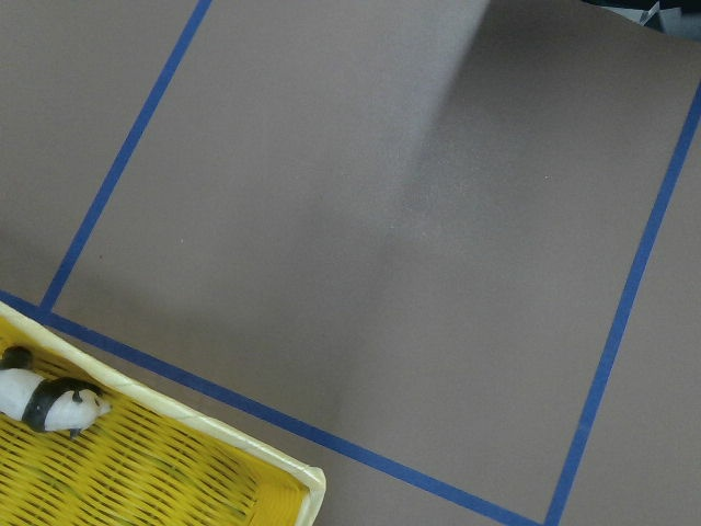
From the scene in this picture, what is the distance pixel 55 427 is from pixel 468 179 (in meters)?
0.337

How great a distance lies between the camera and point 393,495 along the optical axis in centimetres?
36.1

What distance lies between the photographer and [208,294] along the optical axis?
1.249ft

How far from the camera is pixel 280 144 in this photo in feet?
1.306

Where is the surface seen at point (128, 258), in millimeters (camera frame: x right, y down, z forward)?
(-169, -2, 384)

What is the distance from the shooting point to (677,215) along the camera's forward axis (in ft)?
1.286

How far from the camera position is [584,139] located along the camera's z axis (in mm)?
400

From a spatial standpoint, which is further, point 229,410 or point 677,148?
point 677,148

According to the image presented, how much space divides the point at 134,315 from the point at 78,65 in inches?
8.21

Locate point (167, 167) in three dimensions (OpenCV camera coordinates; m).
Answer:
(-0.143, -0.073, 0.395)

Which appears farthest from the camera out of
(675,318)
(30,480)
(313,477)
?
(675,318)

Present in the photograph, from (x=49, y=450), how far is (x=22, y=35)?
0.327 metres

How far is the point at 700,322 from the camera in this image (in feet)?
1.248

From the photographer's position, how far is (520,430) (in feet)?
1.209

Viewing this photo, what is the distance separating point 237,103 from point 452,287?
0.732 ft

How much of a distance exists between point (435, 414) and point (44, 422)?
10.27 inches

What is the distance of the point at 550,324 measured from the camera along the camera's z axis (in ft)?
1.245

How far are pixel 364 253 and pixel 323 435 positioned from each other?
5.39 inches

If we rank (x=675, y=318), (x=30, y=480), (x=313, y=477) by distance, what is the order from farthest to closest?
(x=675, y=318) → (x=30, y=480) → (x=313, y=477)

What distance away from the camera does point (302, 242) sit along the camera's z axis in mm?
387

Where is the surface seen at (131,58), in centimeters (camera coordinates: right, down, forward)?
(-17.7, -16.4, 40.7)

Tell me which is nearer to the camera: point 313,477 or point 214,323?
point 313,477
